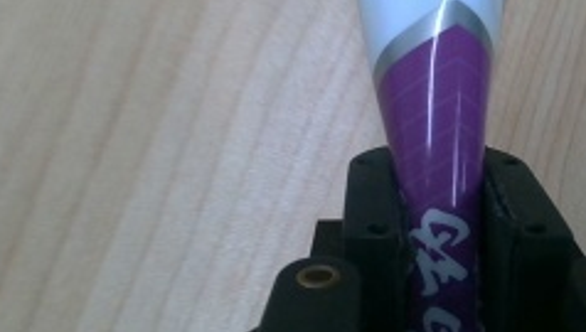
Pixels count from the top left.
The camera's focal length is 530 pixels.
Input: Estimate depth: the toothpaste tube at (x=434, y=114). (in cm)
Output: 8.8 centimetres
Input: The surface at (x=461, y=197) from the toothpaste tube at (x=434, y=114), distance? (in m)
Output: 0.015 metres
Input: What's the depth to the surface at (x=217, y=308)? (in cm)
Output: 13.2 centimetres
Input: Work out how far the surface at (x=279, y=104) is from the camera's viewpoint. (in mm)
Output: 131 millimetres
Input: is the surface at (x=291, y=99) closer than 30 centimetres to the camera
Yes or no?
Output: Yes
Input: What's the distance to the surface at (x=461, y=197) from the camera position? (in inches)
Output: 3.4 inches
